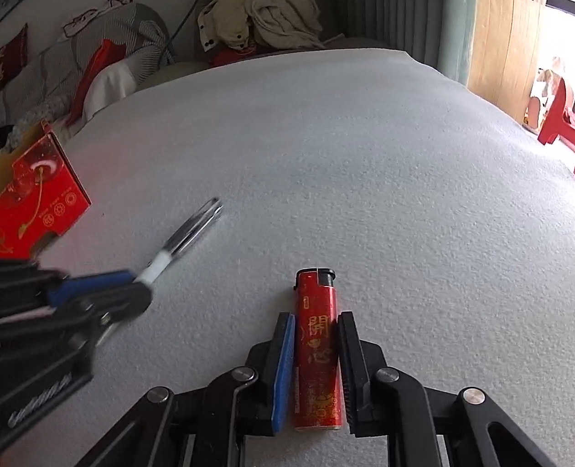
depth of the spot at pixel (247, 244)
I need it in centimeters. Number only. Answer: 17.4
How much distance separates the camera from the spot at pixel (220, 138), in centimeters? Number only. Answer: 28.2
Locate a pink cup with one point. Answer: not visible
